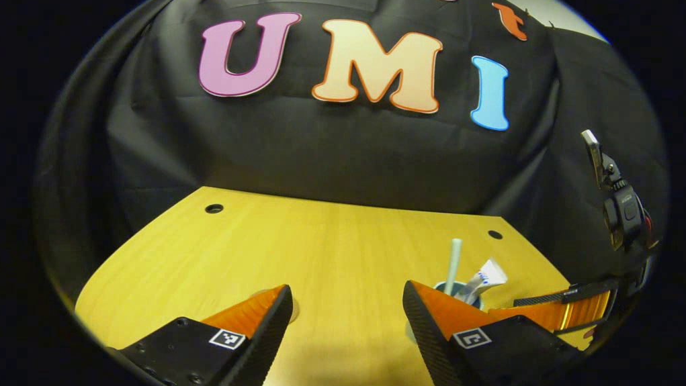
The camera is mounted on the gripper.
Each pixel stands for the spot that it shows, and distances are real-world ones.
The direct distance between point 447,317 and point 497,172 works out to 75.0 centimeters.
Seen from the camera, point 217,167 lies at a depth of 59.7 centimeters.
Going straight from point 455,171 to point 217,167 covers 76.5 centimeters.
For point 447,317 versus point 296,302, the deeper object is point 296,302.
